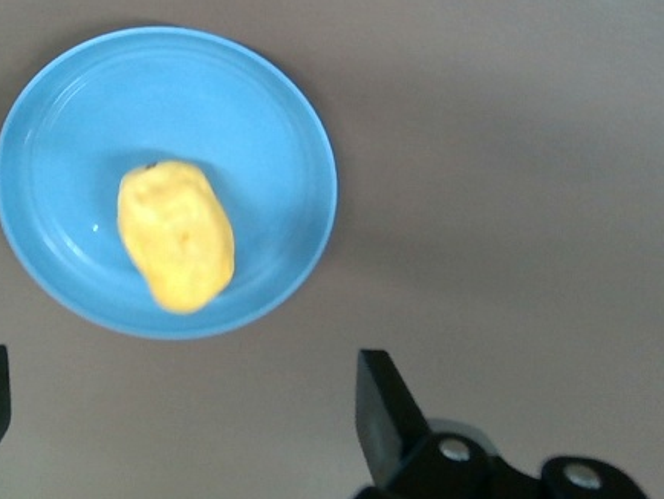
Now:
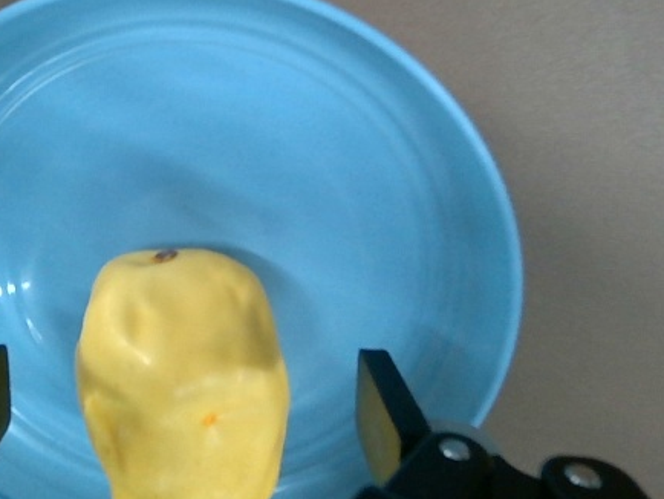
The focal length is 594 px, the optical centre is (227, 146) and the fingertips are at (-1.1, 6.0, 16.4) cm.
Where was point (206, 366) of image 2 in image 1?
[178, 212]
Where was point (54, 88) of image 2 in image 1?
[92, 84]
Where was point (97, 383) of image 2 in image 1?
[129, 228]
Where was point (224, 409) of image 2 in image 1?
[190, 230]
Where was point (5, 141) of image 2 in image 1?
[68, 114]
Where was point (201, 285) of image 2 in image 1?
[170, 176]
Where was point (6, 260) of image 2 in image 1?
[72, 176]
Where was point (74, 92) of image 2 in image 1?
[100, 85]
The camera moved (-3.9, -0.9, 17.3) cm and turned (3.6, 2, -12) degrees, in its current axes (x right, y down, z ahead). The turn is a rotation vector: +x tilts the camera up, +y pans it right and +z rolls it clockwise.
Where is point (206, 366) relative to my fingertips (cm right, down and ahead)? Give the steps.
In image 1: (178, 212)
Lens distortion: small
Corrected for the turn = (178, 212) rotated by (-3.6, -2, 12) degrees = (140, 236)
Disparity in y = 236 − 366 = -130 px
Pixels from centre = 236 − 146 = 90 px
Depth = (focal length × move down − pixels from centre × move ahead) / disparity = (594 × (-0.9) − 90 × 17.3) / (-130) = (-534.6 − 1557) / (-130) = -2091.6 / (-130) = 16.1 cm
Right of the camera = (x − centre x) × depth / focal length = (206 − 227) × 16.1 / 594 = -0.6 cm
Down from the camera = (y − centre y) × depth / focal length = (366 − 146) × 16.1 / 594 = 6.0 cm
From the fingertips = (right, down, depth) − fingertips = (-0.6, 6.0, 16.1) − (-1.1, 6.0, 16.4) = (0.5, 0.0, -0.3) cm
Would the fingertips close on that exact spot? yes
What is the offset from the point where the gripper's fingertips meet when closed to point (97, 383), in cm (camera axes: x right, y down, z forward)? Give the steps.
In image 1: (129, 228)
Lens distortion: small
Corrected for the turn = (129, 228) rotated by (-3.6, -2, 12) degrees = (88, 242)
Disparity in y = 242 − 383 = -141 px
Pixels from centre = 242 − 146 = 96 px
Depth = (focal length × move down − pixels from centre × move ahead) / disparity = (594 × (-0.9) − 96 × 17.3) / (-141) = (-534.6 − 1660.8) / (-141) = -2195.4 / (-141) = 15.6 cm
Right of the camera = (x − centre x) × depth / focal length = (97 − 227) × 15.6 / 594 = -3.4 cm
Down from the camera = (y − centre y) × depth / focal length = (383 − 146) × 15.6 / 594 = 6.2 cm
From the fingertips = (right, down, depth) − fingertips = (-3.4, 6.2, 15.6) − (-1.1, 6.0, 16.4) = (-2.3, 0.2, -0.8) cm
Would the fingertips close on that exact spot? maybe
